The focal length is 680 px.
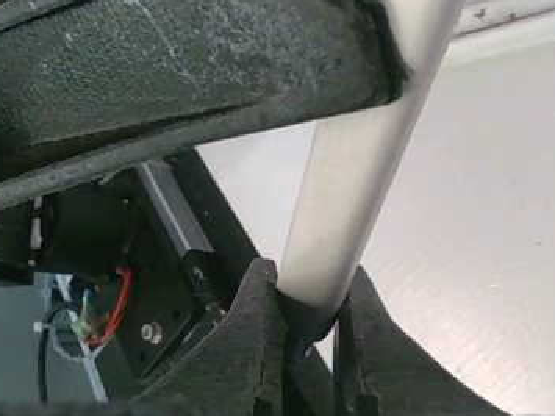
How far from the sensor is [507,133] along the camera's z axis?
0.955 ft

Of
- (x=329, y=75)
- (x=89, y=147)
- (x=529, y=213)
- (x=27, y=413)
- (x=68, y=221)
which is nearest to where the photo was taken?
(x=27, y=413)

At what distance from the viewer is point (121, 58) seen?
9.0 cm

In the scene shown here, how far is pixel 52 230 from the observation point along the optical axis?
1.340 feet

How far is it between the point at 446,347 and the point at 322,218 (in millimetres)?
213

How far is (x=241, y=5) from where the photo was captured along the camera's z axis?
7.8 centimetres

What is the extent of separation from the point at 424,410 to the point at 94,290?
1.385 feet

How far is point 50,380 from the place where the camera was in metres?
0.51

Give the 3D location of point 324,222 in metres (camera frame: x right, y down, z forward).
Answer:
(0.007, 0.002, 0.105)

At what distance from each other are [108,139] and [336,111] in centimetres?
3.5

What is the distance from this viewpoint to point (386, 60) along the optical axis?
0.267 ft

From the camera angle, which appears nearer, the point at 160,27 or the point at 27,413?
the point at 27,413

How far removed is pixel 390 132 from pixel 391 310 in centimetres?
24.0

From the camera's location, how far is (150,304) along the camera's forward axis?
16.97 inches

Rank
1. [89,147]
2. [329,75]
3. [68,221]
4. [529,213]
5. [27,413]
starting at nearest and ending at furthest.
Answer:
[27,413], [329,75], [89,147], [529,213], [68,221]

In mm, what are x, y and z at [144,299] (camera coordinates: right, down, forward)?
(-84, 58, 437)

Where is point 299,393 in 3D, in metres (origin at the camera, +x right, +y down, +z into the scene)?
(0.012, 0.097, 0.354)

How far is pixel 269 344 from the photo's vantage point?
0.10 metres

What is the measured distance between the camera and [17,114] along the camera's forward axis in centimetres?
10.4

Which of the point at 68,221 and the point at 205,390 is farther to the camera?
the point at 68,221

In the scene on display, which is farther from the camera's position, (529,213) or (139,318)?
(139,318)
